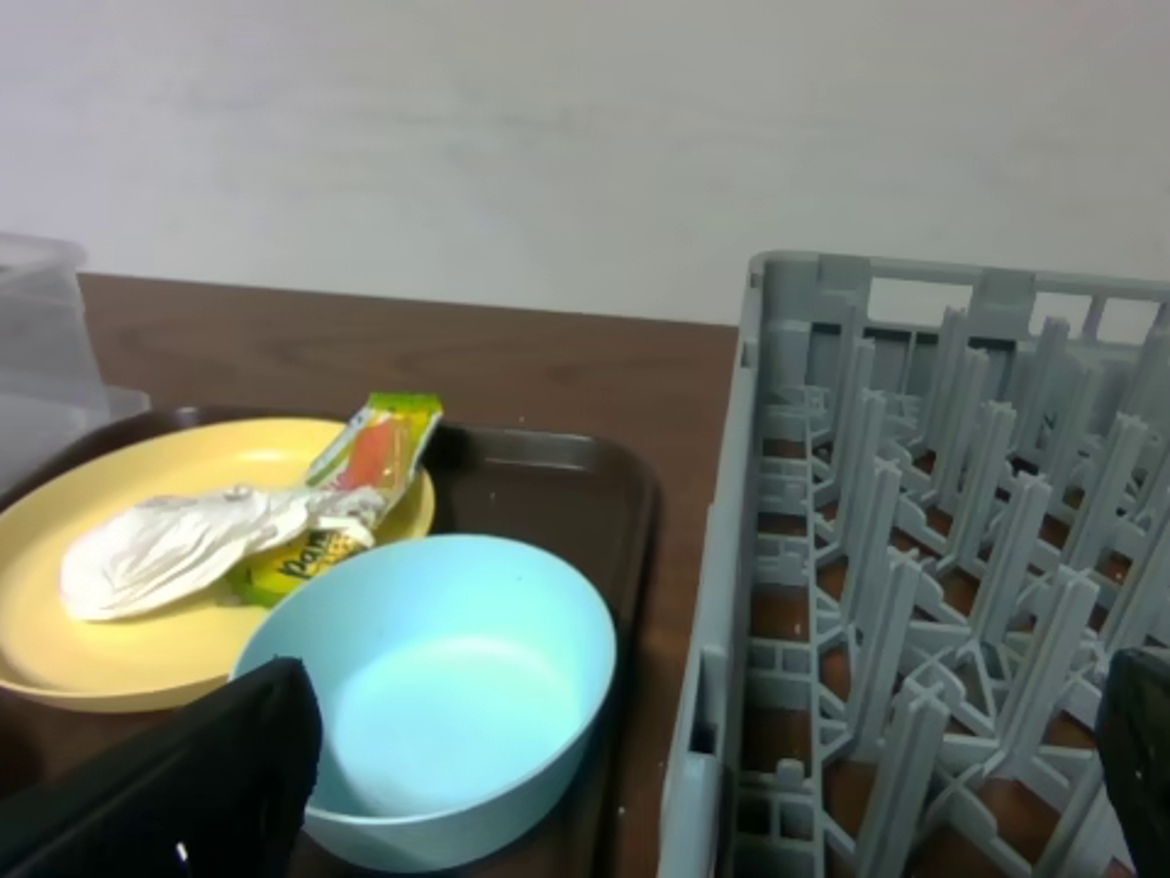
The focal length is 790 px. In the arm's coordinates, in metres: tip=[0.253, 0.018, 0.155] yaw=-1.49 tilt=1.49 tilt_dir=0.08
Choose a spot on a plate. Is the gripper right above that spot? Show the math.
Plate: pixel (67, 637)
Going straight down, the gripper lands: below the image
Error right in the image: about -0.239 m
Error up in the image: about 0.159 m
Image right, in the arm's axes = (cos(yaw), sin(yaw)) = (cos(-1.49), sin(-1.49)) = (0.081, -0.997)
Image up, in the arm's axes = (-sin(yaw), cos(yaw)) = (0.997, 0.081)
Move = error right * image right + error up * image up = -0.239 * (0.081, -0.997) + 0.159 * (0.997, 0.081) = (0.139, 0.251) m
Target = tip + move = (0.253, 0.018) + (0.139, 0.251) = (0.392, 0.269) m
Distance to move = sqrt(0.139^2 + 0.251^2) = 0.287 m
Lined up (within 0.02 m)? 0.287 >= 0.02, so no
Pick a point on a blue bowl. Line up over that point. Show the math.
Blue bowl: pixel (447, 684)
Going straight down, the gripper lands: below the image
Error right in the image: about -0.087 m
Error up in the image: about 0.141 m
Image right, in the arm's axes = (cos(yaw), sin(yaw)) = (cos(-1.49), sin(-1.49)) = (0.081, -0.997)
Image up, in the arm's axes = (-sin(yaw), cos(yaw)) = (0.997, 0.081)
Move = error right * image right + error up * image up = -0.087 * (0.081, -0.997) + 0.141 * (0.997, 0.081) = (0.134, 0.098) m
Target = tip + move = (0.253, 0.018) + (0.134, 0.098) = (0.387, 0.116) m
Distance to move = sqrt(0.134^2 + 0.098^2) = 0.166 m
Lined up already (within 0.02 m)? 0.166 >= 0.02, so no
